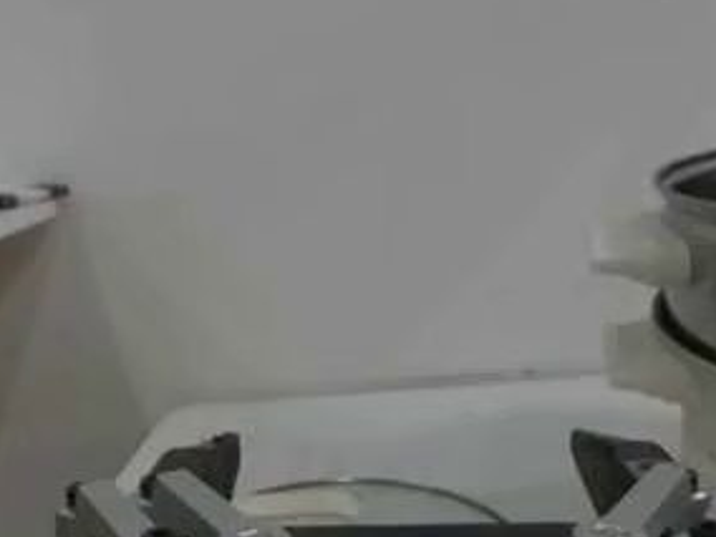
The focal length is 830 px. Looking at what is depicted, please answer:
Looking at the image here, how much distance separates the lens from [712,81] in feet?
2.244

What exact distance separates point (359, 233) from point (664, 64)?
0.297 metres

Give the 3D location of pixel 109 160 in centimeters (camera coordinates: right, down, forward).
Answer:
(-22.7, -9.9, 75.6)

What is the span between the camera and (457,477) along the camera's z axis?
59.7cm

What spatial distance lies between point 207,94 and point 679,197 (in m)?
0.471

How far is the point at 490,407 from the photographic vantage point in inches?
27.75

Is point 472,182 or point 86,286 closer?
point 472,182

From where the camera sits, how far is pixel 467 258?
743 millimetres

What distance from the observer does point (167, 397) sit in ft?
2.634

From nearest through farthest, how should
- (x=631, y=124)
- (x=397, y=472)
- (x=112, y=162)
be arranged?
1. (x=397, y=472)
2. (x=631, y=124)
3. (x=112, y=162)

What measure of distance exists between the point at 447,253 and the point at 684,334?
0.360 m

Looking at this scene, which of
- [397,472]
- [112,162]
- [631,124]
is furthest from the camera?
[112,162]

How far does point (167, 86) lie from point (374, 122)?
0.613 feet

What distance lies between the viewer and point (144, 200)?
761mm

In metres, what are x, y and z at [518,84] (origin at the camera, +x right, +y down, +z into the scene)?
(0.136, -0.157, 0.702)

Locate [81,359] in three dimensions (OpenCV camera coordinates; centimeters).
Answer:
(-26.7, 8.7, 80.3)

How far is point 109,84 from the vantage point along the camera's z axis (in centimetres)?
74.0

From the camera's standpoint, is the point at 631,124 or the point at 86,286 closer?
the point at 631,124

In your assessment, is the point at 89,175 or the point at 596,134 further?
the point at 89,175

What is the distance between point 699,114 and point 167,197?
0.471 meters

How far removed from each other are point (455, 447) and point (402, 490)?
7.6cm

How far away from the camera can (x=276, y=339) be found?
30.67 inches

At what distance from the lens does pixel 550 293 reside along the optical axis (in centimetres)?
74.3
